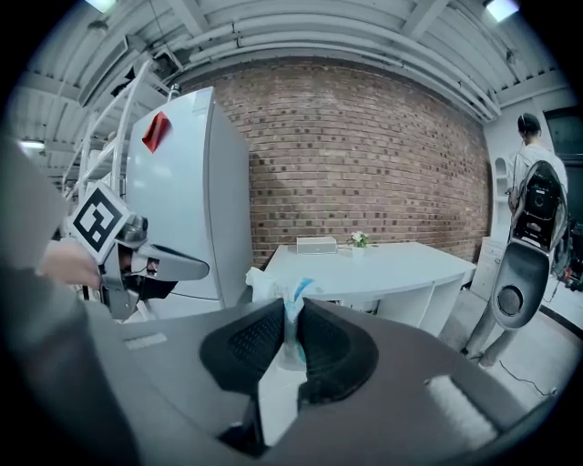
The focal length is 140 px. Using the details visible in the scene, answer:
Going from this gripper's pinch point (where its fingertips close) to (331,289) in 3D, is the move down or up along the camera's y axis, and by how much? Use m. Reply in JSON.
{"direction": "down", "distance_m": 0.153}

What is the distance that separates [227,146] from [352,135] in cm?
91.2

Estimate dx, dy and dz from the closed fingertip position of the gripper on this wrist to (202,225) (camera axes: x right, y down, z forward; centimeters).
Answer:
(-30.5, -7.7, 30.9)

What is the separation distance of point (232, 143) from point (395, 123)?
1.317 m

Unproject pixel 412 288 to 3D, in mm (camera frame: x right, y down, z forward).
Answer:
(503, 244, 461)

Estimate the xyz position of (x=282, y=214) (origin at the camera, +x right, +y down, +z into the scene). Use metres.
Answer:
(-0.089, -0.132, 1.008)

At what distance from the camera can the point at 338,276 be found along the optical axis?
0.551m

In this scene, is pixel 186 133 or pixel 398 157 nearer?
pixel 186 133

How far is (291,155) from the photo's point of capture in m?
0.934

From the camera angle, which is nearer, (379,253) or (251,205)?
(379,253)

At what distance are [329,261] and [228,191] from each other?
0.615m

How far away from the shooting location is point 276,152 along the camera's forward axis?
932 millimetres

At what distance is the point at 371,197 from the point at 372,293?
2.540ft

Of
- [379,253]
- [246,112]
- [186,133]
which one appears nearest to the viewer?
[186,133]

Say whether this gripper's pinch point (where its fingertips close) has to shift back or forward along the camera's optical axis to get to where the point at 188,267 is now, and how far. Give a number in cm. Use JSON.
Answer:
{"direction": "forward", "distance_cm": 5.5}

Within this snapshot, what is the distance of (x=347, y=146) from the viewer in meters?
0.909

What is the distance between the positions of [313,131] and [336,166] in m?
0.319

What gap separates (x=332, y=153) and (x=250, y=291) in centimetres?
116.7

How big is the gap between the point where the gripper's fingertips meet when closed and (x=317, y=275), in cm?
48.9

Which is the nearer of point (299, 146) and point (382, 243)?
point (299, 146)

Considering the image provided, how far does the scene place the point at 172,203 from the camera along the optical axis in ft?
1.304

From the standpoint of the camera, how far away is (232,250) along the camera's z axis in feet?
2.126

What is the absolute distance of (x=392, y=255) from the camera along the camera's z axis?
0.744 metres

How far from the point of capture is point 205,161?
0.393m

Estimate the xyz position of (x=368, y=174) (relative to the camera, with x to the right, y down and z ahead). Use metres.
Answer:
(0.564, -0.445, 0.940)

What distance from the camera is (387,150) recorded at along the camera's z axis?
2.948 feet

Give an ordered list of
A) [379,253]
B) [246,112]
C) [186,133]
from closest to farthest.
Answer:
[186,133] → [379,253] → [246,112]
